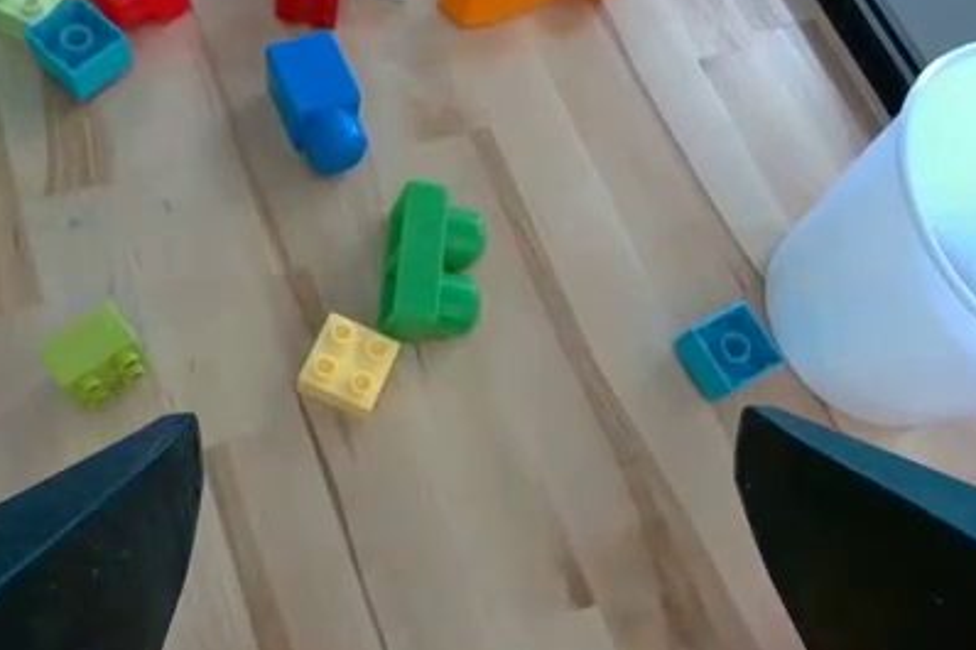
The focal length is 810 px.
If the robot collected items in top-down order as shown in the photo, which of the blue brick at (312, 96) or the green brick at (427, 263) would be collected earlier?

the blue brick

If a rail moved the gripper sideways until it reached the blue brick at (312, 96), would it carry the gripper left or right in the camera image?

left

